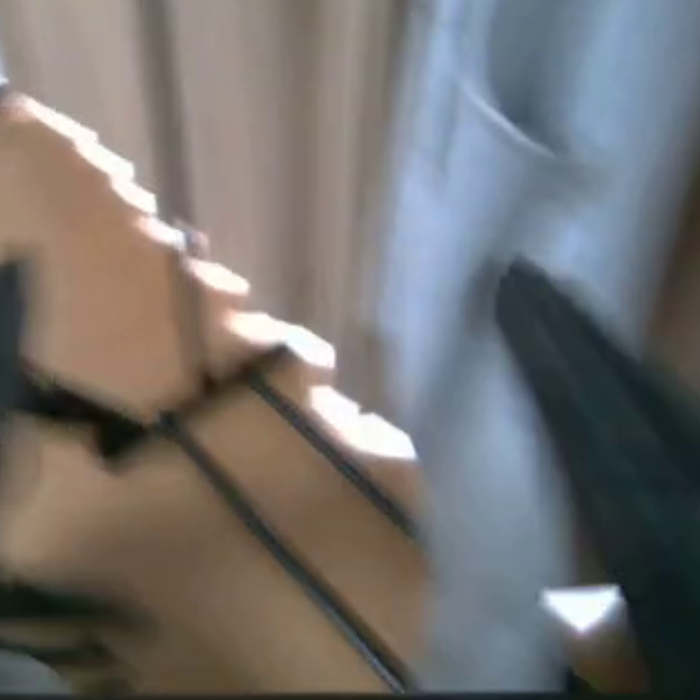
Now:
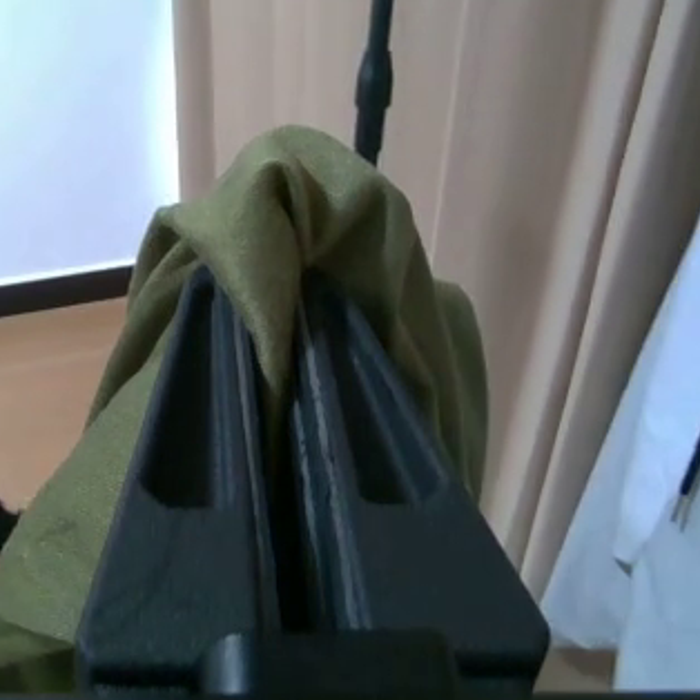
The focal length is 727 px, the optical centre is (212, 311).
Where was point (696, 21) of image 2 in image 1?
out of view
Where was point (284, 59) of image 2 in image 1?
out of view
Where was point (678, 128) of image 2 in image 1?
out of view
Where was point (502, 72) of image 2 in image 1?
out of view
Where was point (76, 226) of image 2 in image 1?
out of view
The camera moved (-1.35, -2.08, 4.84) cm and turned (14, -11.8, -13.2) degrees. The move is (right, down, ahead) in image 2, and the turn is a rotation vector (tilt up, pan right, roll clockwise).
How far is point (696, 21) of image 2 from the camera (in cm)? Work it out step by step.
Same point in image 1: out of view, so can't triangulate
Depth ≈ 47.5 cm
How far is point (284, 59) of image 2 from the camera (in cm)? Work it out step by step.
Same point in image 1: out of view, so can't triangulate
Depth ≈ 99.6 cm
